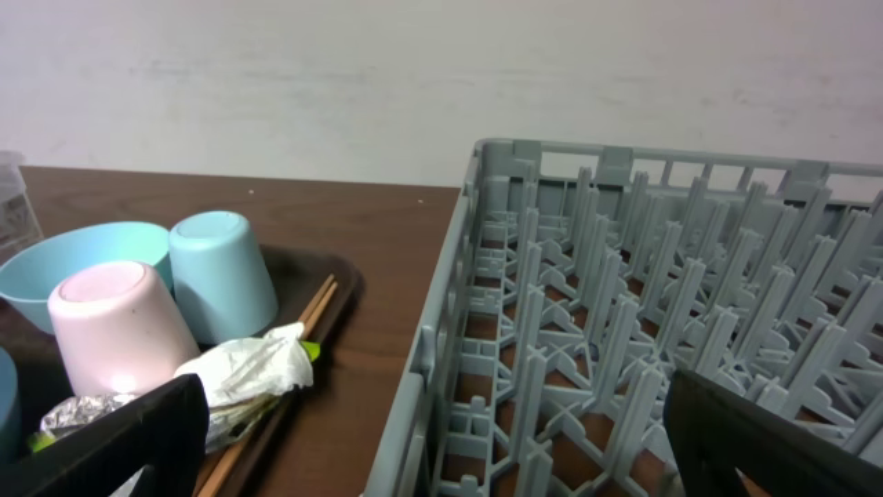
Measured only along the gripper's pointing direction, how far away from the fingertips is the pale blue cup at [225, 296]?
(A) 6.9 centimeters
(B) 37.1 centimeters
(C) 12.0 centimeters
(D) 21.1 centimeters
Answer: (D) 21.1 centimeters
How far the fingers are from the small pale blue bowl at [130, 240]?
(A) 41.2 centimeters
(B) 18.8 centimeters
(C) 3.9 centimeters
(D) 8.6 centimeters
Answer: (A) 41.2 centimeters
The pale blue cup at [225, 296] on the left side of the tool?
(A) No
(B) Yes
Answer: (B) Yes
